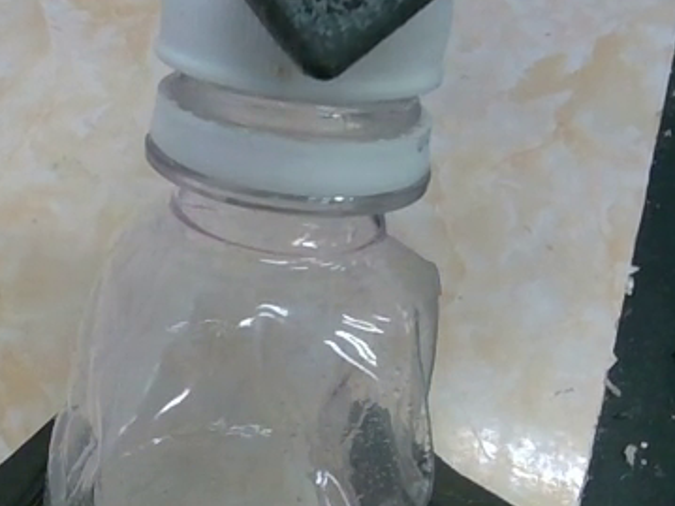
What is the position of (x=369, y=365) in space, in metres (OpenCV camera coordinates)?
(0.003, 0.013, 0.093)

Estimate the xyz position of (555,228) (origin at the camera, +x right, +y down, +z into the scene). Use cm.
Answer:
(7.2, -0.8, 28.7)

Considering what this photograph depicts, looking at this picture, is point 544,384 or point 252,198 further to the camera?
point 544,384

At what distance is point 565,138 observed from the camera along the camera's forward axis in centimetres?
30.5

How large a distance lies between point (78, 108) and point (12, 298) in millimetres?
81

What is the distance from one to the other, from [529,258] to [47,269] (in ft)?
0.531

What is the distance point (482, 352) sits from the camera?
0.264 meters

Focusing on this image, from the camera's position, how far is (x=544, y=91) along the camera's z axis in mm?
315

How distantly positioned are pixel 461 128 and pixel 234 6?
230mm

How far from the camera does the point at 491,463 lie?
24.6 cm

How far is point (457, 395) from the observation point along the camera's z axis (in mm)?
256

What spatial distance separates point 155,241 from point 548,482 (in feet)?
0.600

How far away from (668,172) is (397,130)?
0.259 meters

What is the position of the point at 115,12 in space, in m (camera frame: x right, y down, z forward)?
(-0.090, -0.097, 0.325)

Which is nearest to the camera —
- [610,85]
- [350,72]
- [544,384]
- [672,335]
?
[350,72]

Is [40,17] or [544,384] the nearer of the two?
[544,384]

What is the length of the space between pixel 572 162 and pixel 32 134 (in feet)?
0.639

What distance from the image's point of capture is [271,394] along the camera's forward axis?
3.51 inches

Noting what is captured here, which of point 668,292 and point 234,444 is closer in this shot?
point 234,444

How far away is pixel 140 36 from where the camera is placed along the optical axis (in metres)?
0.319

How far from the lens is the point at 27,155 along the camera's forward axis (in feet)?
0.951

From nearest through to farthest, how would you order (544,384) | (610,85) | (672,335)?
(544,384), (672,335), (610,85)

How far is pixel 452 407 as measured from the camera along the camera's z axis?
0.833ft
